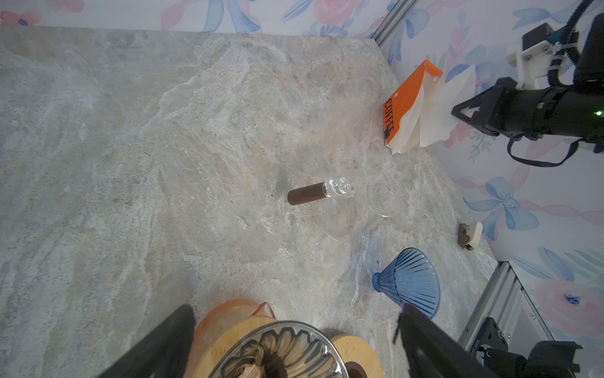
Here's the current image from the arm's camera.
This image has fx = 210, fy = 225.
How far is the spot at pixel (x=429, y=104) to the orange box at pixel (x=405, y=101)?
49 mm

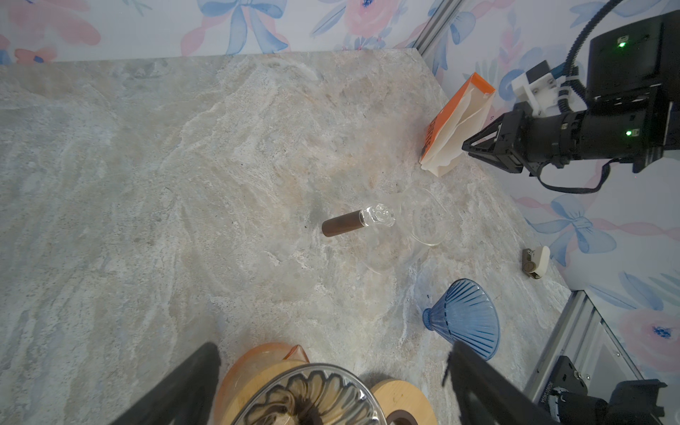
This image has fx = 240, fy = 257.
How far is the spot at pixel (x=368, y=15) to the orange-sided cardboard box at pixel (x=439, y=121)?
263 mm

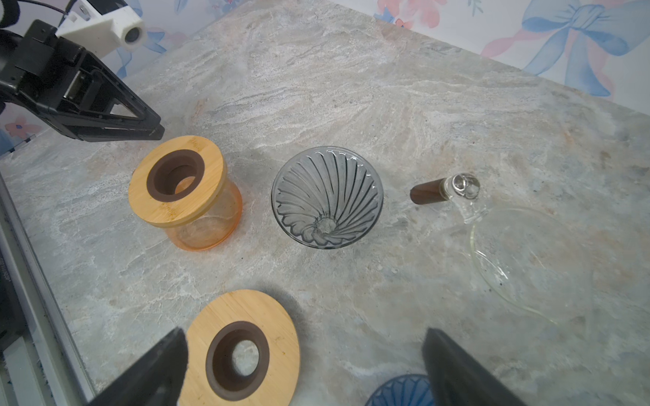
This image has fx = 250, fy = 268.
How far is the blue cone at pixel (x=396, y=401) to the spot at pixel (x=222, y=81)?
516 mm

